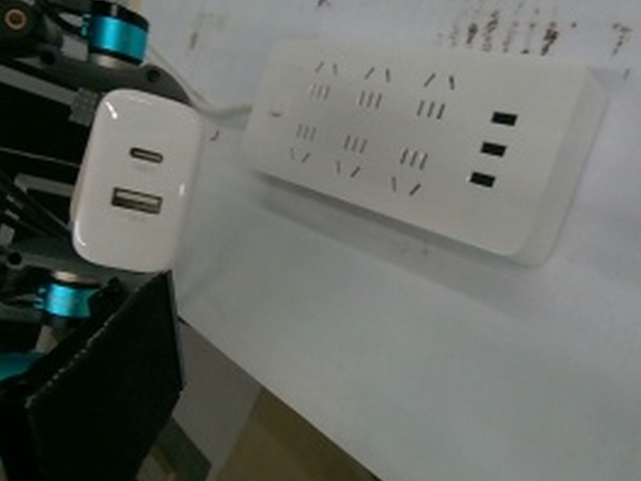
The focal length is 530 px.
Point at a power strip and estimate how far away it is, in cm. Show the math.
Pixel: (428, 139)
Edges: (391, 216), (449, 51)
Apparent span = √((449 − 391)² + (216 − 51)²) = 175 px
Physical span ≈ 8.5 cm
Depth = focal length × physical span / apparent span = 530 × 8.5 / 175 = 25.7 cm
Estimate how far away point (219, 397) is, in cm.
126.6
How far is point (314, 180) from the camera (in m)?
0.30
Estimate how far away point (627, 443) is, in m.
0.21
